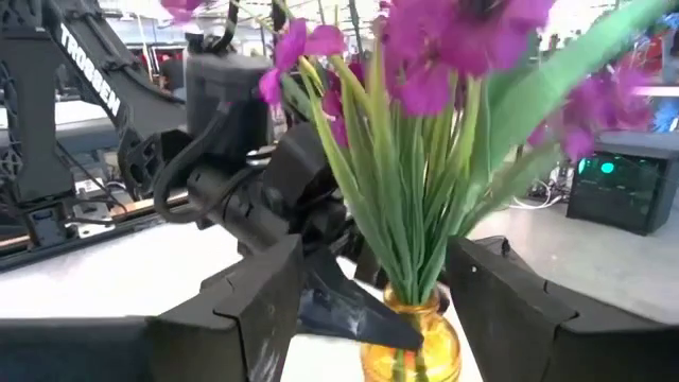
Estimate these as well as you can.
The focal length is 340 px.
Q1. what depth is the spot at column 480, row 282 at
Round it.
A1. The depth is 0.08 meters.

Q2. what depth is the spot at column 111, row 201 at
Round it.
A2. The depth is 0.68 meters.

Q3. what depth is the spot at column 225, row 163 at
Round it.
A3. The depth is 0.25 meters.

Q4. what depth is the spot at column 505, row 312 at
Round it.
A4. The depth is 0.07 meters.

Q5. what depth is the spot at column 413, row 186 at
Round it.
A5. The depth is 0.16 meters.

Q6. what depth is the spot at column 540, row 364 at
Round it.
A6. The depth is 0.06 meters.

